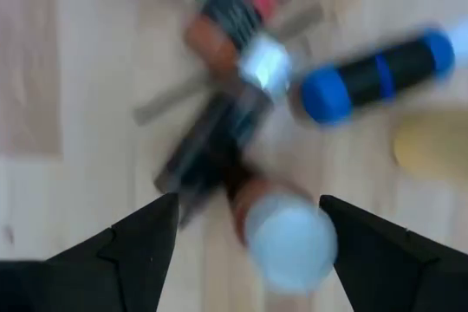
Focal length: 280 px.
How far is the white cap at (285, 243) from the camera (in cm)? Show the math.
Real span ≈ 2.7 cm
Edge pixels: (246, 243), (336, 243)
Span in pixels = 336 − 246 = 90 px
Depth = focal length × real span ÷ span in pixels = 280 × 2.7 ÷ 90 = 8.4 cm
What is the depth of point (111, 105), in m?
0.167
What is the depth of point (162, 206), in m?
0.091
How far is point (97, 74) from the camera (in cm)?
16.4
